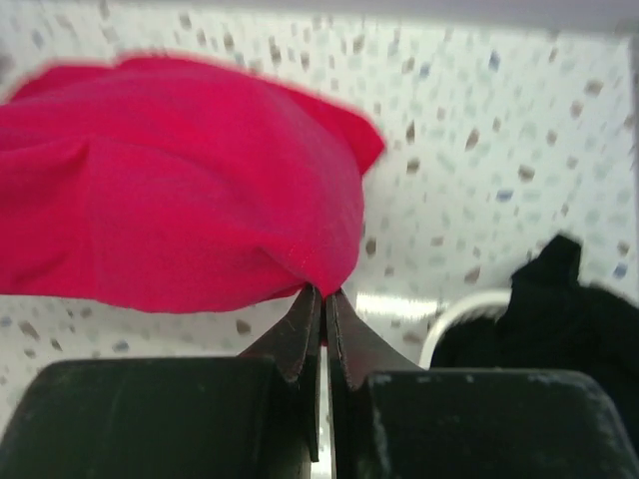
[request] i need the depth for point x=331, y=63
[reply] 515mm.
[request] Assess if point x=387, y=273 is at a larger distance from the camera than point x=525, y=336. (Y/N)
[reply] Y.
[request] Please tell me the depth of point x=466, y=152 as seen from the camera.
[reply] 471mm.
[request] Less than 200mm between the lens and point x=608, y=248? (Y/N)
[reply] N.
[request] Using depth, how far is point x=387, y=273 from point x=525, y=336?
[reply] 152mm.
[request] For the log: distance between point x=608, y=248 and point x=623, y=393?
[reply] 173mm.
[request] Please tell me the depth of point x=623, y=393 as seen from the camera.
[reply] 325mm.
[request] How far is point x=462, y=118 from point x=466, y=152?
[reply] 46mm.
